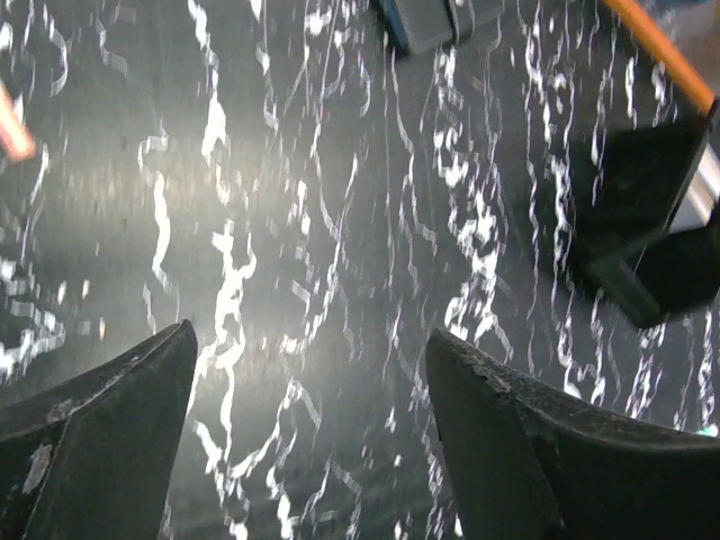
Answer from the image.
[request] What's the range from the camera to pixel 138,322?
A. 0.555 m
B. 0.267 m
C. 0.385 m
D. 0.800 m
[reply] B. 0.267 m
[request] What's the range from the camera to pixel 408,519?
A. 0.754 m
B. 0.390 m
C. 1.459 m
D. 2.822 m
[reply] B. 0.390 m
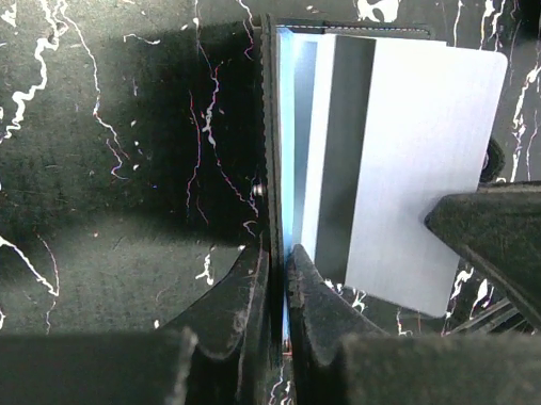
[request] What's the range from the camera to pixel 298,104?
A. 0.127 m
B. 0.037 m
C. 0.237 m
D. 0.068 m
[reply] A. 0.127 m
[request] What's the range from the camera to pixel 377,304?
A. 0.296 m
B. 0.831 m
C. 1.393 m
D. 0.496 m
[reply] A. 0.296 m
